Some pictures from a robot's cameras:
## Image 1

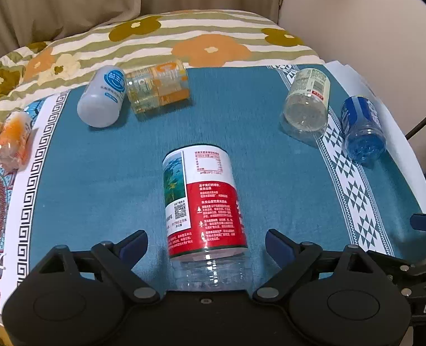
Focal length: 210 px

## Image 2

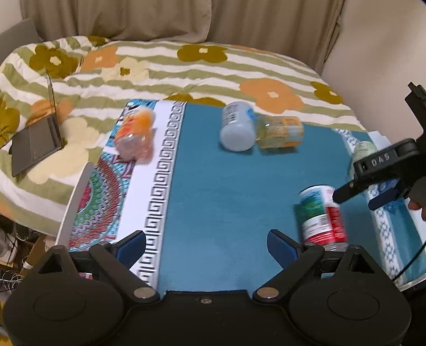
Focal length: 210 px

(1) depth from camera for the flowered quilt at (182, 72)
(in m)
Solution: 0.868m
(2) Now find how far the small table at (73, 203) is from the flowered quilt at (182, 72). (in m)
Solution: 0.808m
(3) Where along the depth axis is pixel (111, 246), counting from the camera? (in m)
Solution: 0.100m
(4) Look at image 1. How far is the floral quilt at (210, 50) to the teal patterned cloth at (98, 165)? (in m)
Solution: 0.661m
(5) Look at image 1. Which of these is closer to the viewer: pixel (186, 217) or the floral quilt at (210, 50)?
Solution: Pixel (186, 217)
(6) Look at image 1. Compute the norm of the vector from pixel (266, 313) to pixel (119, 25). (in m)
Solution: 1.238m
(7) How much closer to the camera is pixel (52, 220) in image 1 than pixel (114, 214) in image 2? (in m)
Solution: 0.074m
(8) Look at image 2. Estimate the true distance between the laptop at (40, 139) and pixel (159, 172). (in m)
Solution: 0.582m
